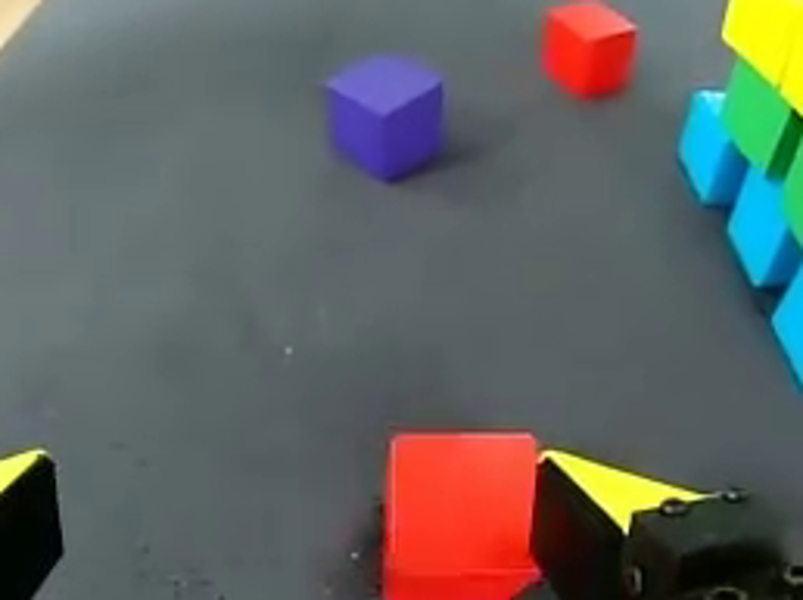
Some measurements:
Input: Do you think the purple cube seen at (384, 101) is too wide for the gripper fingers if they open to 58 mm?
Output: no
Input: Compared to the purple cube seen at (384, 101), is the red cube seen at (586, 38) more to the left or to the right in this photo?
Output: right
